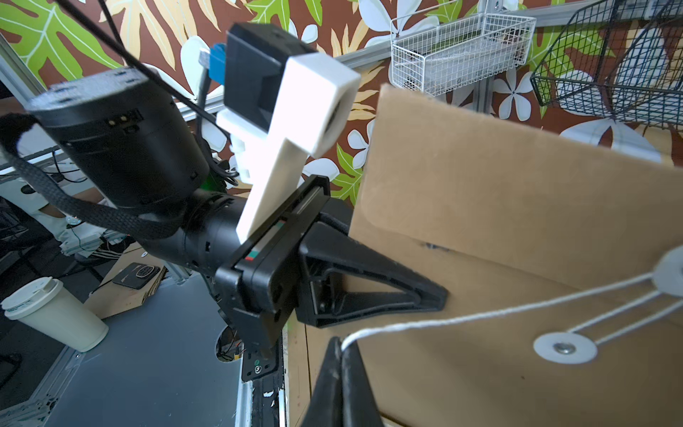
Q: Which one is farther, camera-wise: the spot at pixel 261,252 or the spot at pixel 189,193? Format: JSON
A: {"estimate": "spot at pixel 189,193"}
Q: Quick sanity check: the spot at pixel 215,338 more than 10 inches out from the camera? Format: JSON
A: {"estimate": true}
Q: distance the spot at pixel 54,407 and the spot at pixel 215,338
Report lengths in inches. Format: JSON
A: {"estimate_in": 13.7}
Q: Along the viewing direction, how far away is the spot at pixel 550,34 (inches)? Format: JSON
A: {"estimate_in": 20.0}
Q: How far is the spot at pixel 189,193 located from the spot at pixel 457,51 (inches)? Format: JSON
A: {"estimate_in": 27.3}
